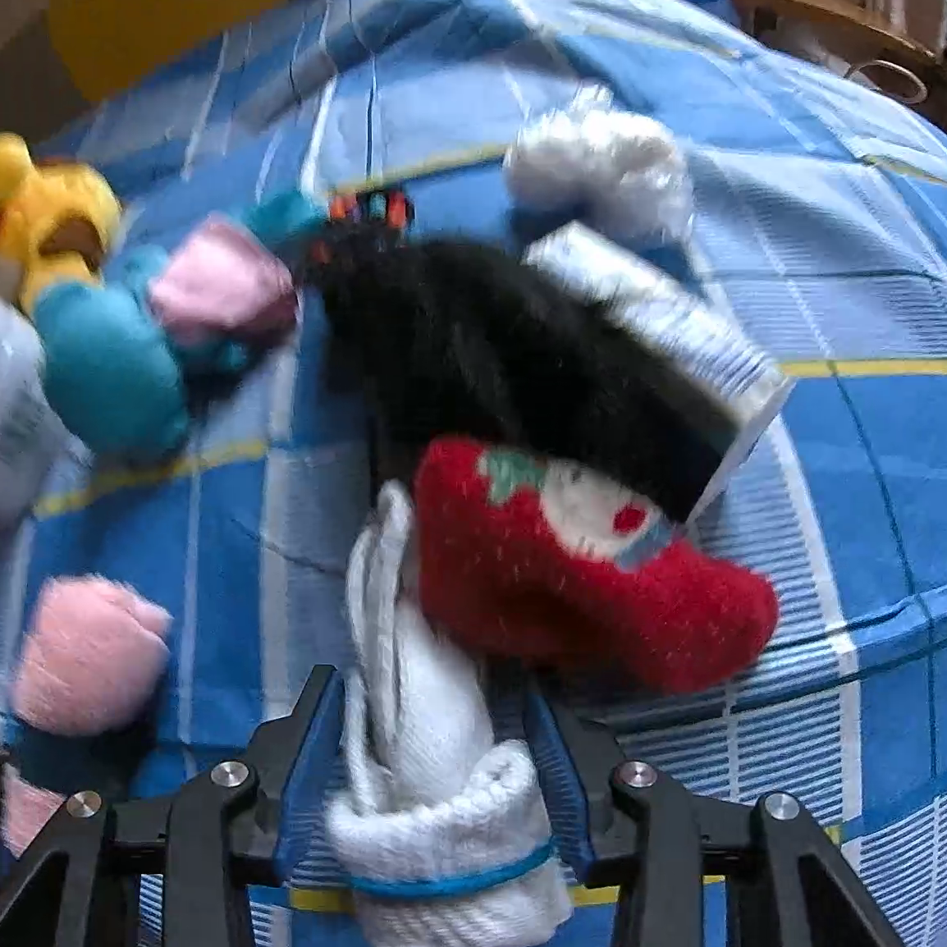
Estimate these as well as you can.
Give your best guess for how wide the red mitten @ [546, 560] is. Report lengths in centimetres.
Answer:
Roughly 4 cm.
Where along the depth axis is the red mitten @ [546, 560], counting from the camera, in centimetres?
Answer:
About 10 cm from the camera.
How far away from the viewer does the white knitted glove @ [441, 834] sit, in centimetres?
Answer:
That's 9 cm.
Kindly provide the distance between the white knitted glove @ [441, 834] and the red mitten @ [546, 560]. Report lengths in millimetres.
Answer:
Estimated: 59 mm.
